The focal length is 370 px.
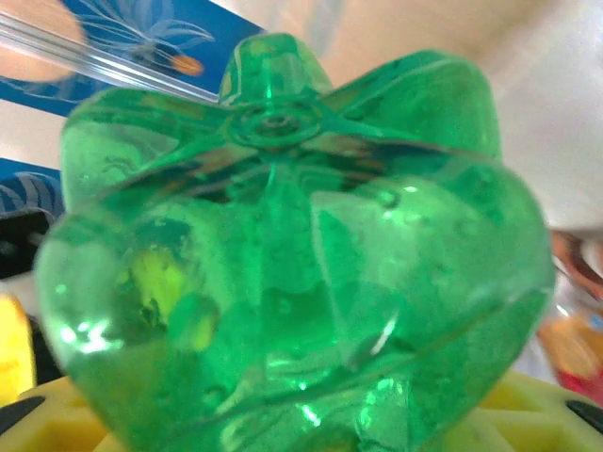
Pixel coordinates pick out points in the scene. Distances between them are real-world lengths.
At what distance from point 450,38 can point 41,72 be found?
0.732 m

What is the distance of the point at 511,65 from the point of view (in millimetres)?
353

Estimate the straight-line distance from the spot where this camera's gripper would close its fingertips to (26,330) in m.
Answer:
0.147

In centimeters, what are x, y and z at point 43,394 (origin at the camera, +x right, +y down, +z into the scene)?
(-4.6, 3.0, 6.6)

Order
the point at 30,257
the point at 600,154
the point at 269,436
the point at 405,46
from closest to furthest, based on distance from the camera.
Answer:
the point at 269,436 → the point at 30,257 → the point at 600,154 → the point at 405,46

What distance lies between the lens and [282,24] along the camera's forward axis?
1.024ft

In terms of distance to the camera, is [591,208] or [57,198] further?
[57,198]

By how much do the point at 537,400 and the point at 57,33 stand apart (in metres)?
0.892

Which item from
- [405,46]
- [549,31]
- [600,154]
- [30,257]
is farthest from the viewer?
[405,46]

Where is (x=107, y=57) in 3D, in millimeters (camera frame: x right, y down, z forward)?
(-388, -340, 742)

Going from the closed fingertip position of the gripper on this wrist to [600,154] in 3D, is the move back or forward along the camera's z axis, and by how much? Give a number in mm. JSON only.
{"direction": "forward", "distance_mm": 192}

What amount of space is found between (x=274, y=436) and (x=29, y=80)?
2.855ft

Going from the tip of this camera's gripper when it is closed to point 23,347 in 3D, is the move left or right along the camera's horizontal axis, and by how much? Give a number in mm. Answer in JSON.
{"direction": "left", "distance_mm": 129}

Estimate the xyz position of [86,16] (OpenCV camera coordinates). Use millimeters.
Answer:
(-378, -372, 650)

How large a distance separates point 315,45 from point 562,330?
326 mm

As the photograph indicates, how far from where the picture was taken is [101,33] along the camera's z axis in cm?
68.6

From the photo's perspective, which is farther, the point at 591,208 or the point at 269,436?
the point at 591,208

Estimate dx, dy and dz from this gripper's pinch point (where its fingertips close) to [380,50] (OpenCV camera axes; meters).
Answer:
(0.077, -0.205, 0.265)

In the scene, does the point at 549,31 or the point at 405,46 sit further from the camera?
the point at 405,46

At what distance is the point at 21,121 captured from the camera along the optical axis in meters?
0.671

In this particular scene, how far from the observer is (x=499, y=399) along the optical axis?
0.071 meters

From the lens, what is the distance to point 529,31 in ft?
1.075

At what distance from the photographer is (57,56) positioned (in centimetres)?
70.7

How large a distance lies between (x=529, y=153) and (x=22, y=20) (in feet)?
2.763

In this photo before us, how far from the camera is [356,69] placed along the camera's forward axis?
35.2 centimetres

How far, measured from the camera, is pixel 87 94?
739 millimetres

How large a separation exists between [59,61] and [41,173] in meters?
0.227
